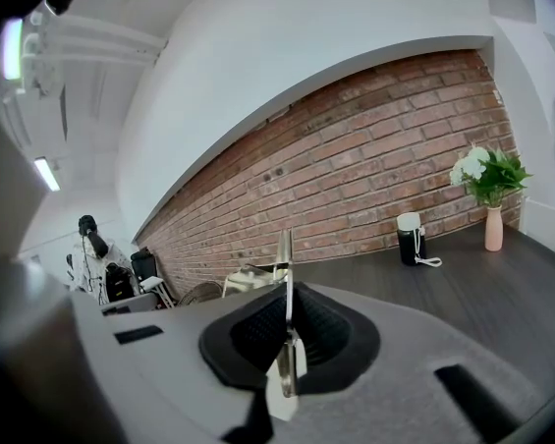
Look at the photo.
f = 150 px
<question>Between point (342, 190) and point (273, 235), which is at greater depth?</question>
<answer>point (273, 235)</answer>
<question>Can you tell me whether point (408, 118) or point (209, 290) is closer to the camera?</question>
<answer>point (408, 118)</answer>
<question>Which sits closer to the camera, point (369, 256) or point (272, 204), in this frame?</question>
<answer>point (369, 256)</answer>
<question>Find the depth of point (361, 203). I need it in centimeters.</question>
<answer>50.2 cm</answer>
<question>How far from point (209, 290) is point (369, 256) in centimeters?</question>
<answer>112.9 cm</answer>
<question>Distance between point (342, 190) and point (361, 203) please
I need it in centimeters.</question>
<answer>9.2 cm</answer>
